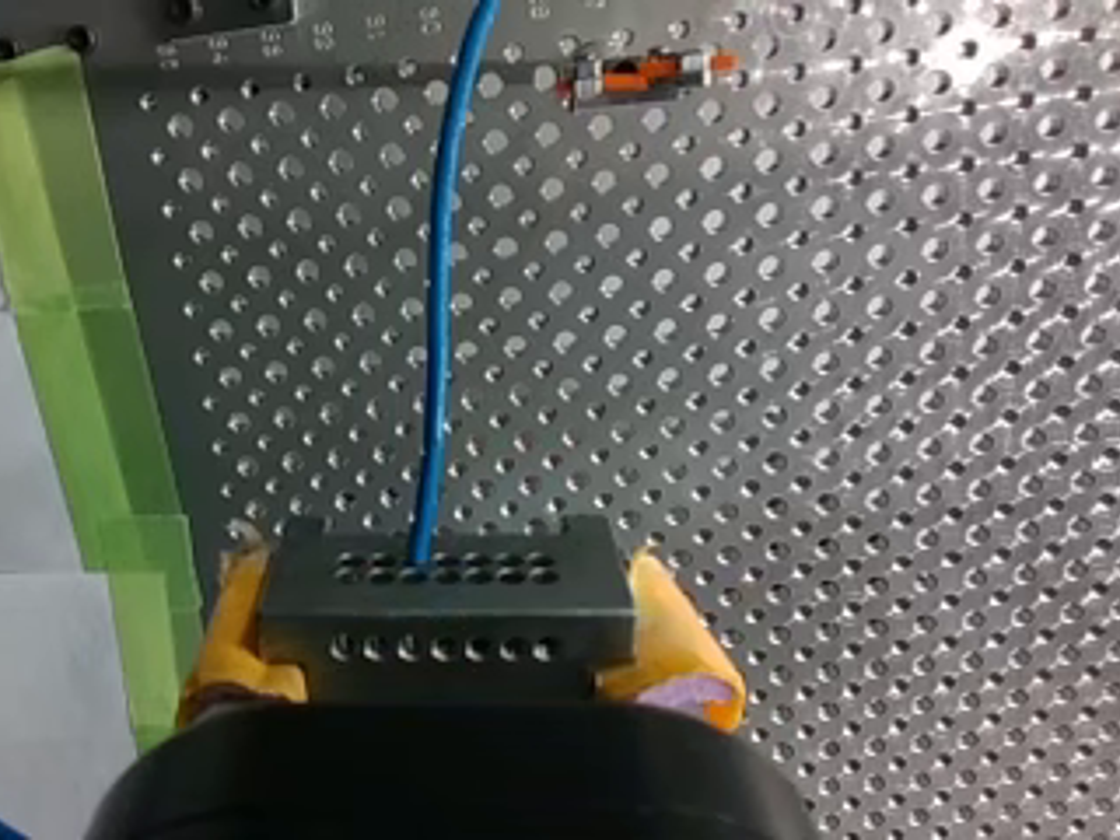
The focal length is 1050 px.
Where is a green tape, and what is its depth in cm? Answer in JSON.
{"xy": [29, 117], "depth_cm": 41.2}
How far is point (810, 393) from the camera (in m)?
0.425
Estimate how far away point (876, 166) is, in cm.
39.4
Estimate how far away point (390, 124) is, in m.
0.402
